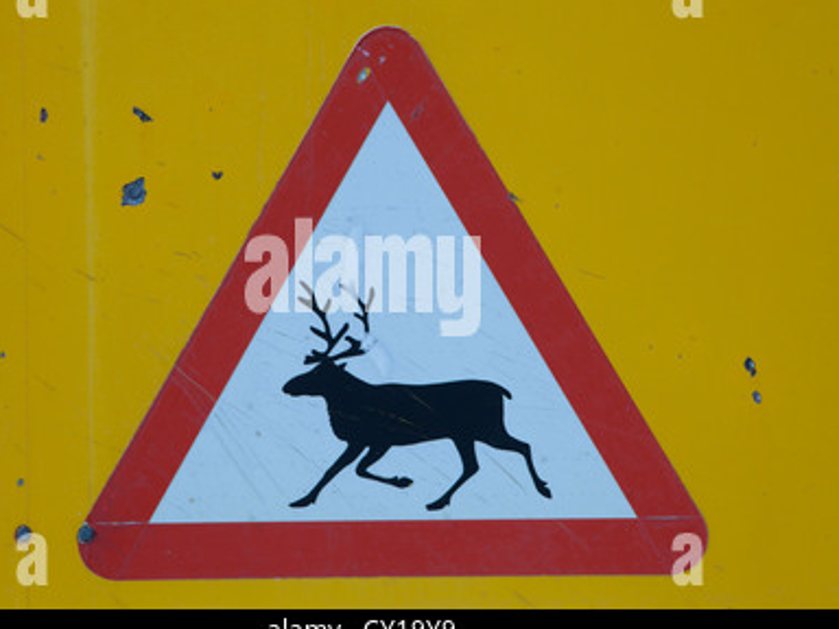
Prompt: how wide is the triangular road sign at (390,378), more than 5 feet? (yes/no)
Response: No

